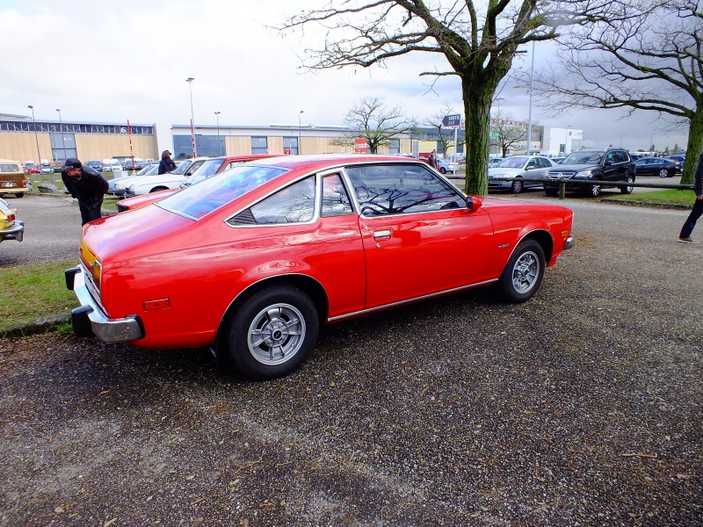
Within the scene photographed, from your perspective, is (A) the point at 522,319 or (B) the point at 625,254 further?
(B) the point at 625,254

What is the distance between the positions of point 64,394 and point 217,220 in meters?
1.58

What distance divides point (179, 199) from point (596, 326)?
3.97m

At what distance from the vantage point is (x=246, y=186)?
3.61m

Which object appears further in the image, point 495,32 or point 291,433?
point 495,32

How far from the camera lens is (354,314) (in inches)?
147

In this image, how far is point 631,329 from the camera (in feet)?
14.0

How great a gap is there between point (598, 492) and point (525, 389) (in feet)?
3.20

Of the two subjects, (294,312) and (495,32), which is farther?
(495,32)

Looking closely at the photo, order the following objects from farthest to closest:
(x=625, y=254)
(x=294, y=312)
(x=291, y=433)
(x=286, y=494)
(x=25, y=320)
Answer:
(x=625, y=254) → (x=25, y=320) → (x=294, y=312) → (x=291, y=433) → (x=286, y=494)

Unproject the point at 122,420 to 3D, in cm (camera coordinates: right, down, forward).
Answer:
(-143, 98, 288)

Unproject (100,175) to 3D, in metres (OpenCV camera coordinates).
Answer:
(-3.77, -1.33, 6.96)

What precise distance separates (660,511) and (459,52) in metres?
8.51

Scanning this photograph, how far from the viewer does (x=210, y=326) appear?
305 cm

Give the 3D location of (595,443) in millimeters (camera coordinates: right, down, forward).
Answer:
(1391, 1030, 2639)

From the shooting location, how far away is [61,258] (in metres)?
7.05

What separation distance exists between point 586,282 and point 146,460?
17.4 ft

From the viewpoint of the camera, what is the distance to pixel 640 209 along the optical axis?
44.8 ft

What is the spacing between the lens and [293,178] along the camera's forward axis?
3529 mm

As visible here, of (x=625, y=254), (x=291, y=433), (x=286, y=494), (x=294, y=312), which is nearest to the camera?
(x=286, y=494)

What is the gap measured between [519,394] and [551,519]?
111 centimetres

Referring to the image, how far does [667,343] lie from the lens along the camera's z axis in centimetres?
396

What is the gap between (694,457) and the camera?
2.53m
